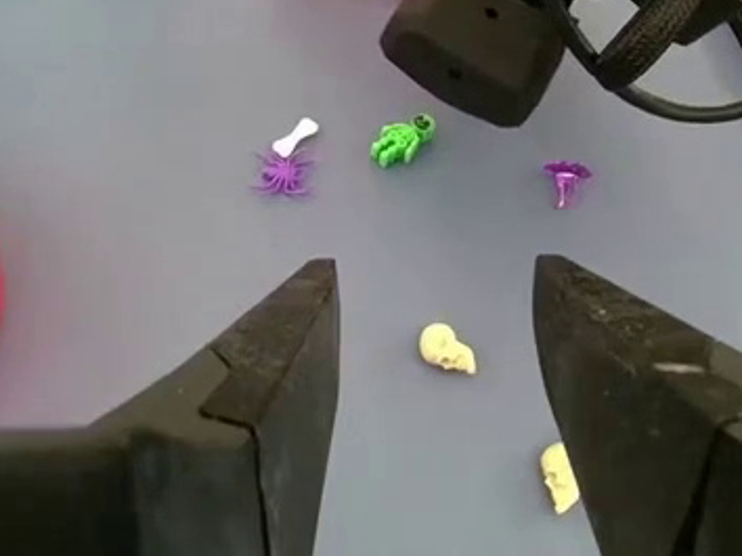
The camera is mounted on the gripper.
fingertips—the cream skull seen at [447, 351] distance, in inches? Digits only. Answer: 6.9
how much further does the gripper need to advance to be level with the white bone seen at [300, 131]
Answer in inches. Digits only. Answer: 9.0
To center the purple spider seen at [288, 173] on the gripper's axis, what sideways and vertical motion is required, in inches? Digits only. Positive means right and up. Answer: -1.9, -2.1
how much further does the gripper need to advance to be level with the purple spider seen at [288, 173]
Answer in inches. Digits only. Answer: 8.2
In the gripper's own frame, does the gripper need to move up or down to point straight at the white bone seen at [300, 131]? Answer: down
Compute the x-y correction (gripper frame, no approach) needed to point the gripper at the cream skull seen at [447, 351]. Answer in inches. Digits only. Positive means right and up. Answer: 0.9, -4.1
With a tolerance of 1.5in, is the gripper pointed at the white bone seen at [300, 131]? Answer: No.
